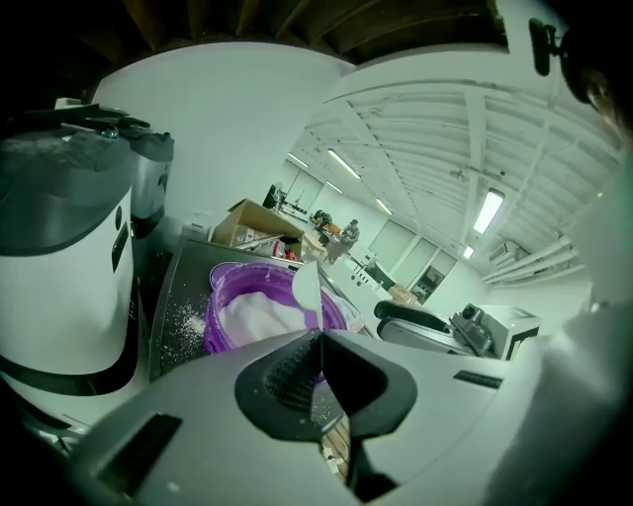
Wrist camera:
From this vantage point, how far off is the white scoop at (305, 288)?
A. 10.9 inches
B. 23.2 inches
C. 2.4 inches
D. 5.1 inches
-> D.
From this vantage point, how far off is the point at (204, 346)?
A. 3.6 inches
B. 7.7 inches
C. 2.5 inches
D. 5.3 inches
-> B.
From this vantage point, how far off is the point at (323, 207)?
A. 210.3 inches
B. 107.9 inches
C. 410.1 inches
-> A.
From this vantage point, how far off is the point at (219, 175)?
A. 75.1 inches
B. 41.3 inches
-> B.
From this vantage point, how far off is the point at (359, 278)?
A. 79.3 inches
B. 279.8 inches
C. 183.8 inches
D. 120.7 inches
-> D.
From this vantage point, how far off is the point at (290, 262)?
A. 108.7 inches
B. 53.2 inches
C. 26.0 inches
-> C.
